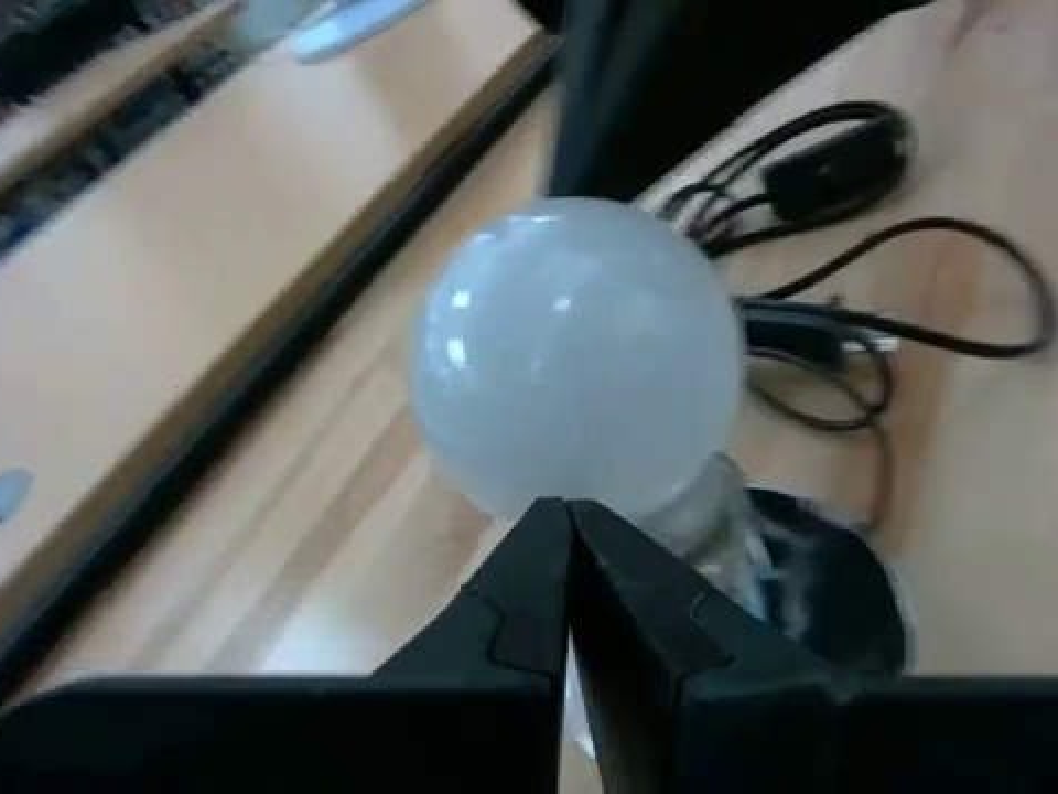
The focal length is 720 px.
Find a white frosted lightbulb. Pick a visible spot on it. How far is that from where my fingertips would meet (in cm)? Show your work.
Where the fingertips would meet: pixel (568, 528), depth ≈ 11.0 cm
White frosted lightbulb: pixel (576, 373), depth ≈ 10.9 cm
Ahead = object depth - fingertip depth = 10.9 - 11.0 = -0.1 cm
Right of the fingertips ≈ 0.1 cm
Down from the fingertips ≈ -2.4 cm
Straight-line distance = √(ahead² + right² + down²) = √((-0.1)² + 0.1² + (-2.4)²) = 2.4 cm
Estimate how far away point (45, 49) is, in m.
2.21
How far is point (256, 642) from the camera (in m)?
0.29
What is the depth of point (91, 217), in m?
0.92
